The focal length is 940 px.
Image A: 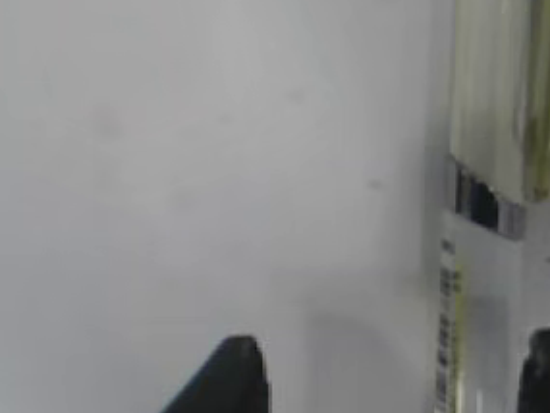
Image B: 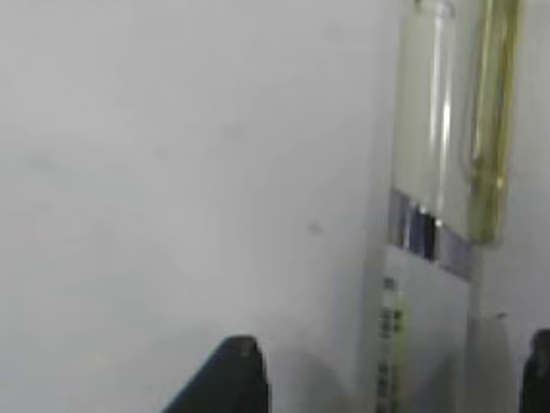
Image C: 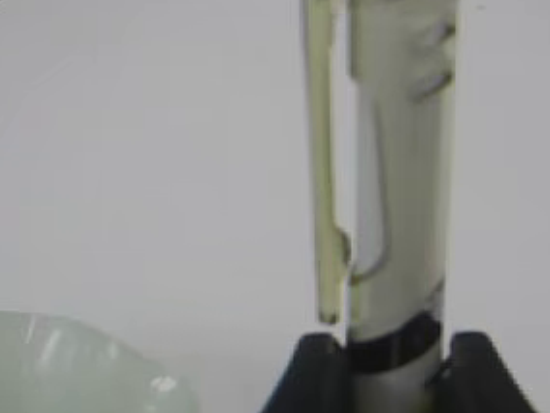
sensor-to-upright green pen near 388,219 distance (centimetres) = 10.1
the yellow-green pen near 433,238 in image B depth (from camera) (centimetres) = 12.1
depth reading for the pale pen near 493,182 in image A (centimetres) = 12.5
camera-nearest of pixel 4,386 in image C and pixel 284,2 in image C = pixel 4,386 in image C
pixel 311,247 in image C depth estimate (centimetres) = 54.3
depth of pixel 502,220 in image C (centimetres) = 55.0
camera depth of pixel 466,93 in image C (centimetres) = 68.4
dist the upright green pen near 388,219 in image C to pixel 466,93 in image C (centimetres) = 60.3
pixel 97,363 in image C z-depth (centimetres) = 41.9
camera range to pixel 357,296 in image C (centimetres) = 10.6
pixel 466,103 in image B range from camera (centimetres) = 12.2
